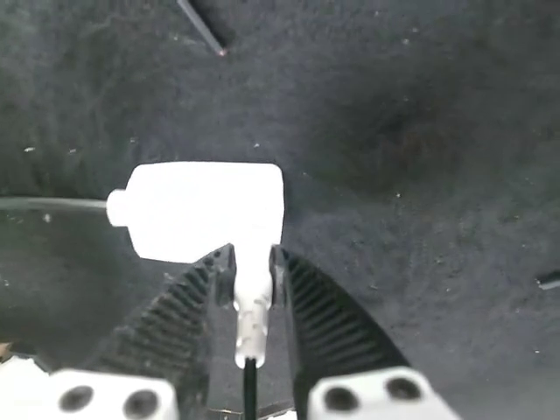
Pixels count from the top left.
Distance to the spot at <23, 116> exceeds distance to the spot at <378, 369> by how much, in centimetres? Roughly is fine. Answer in JSON.

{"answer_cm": 4}

Estimate the camera's range to the spot at <60, 354>. Answer in centimetres. Roughly is fine. Answer in JSON.

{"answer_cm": 21}

Roughly how far is the spot at <484, 151> from the spot at <23, 116> in the actual scene, in centimetres? Roughly is fine. Answer in JSON.

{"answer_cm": 14}

